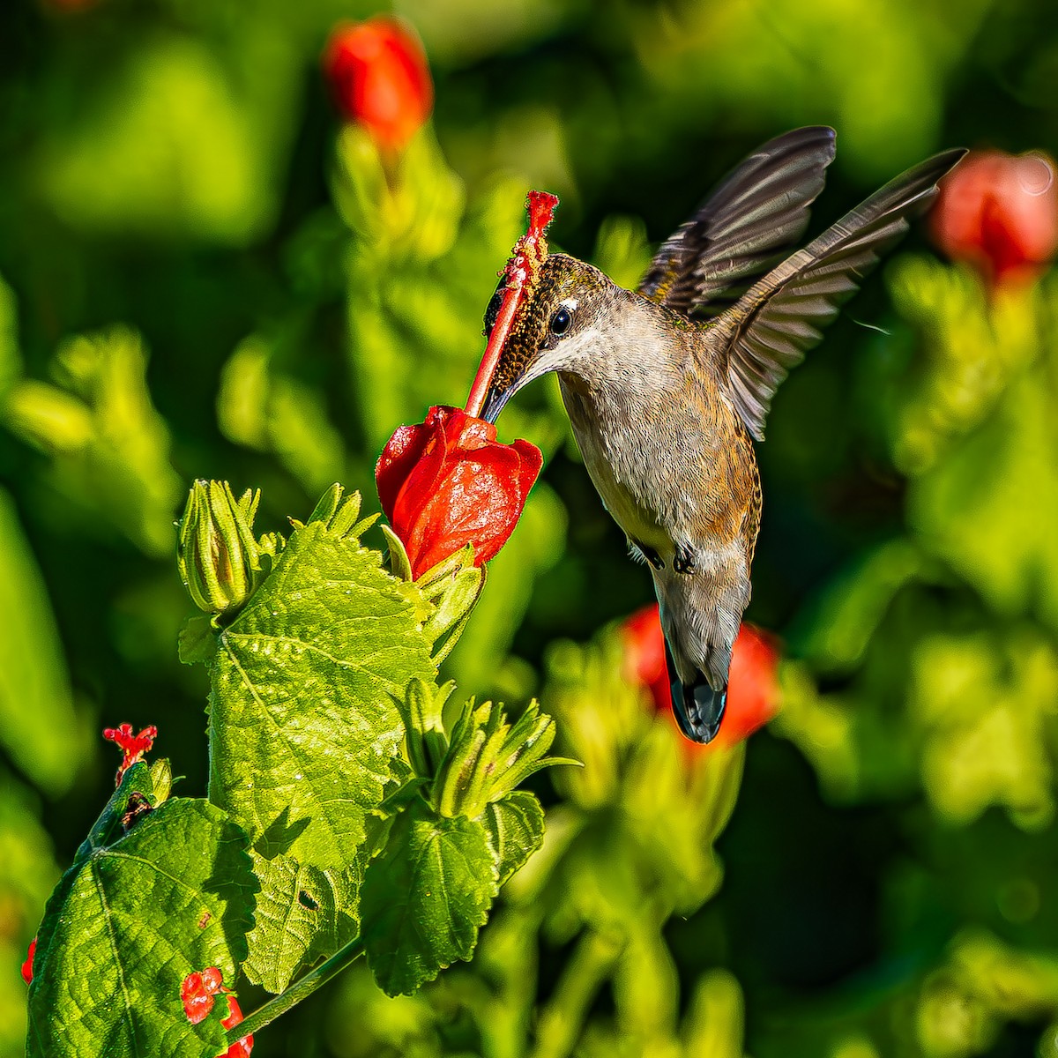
3D distance between the spot at (x=370, y=791) and the green leaf near (x=311, y=698) ... 1.6 cm.
the bright green leaf near (x=427, y=896) distance to camera ... 29.3 cm.
distance from camera to the green leaf near (x=311, y=698) ... 30.6 cm.
the spot at (x=370, y=791) camera depth ... 30.7 cm.
